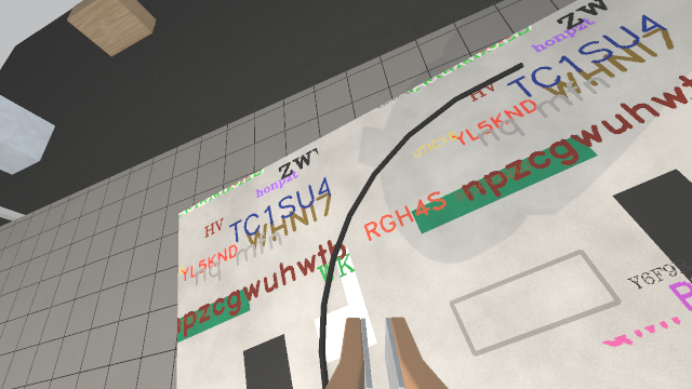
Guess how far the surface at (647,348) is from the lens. 147 mm, roughly.
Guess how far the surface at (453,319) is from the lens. 182 mm, roughly.
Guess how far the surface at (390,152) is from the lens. 244 mm, roughly.
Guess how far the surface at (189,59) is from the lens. 2252 mm, roughly.
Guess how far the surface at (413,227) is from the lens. 215 mm, roughly.
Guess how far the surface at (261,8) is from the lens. 2185 mm, roughly.
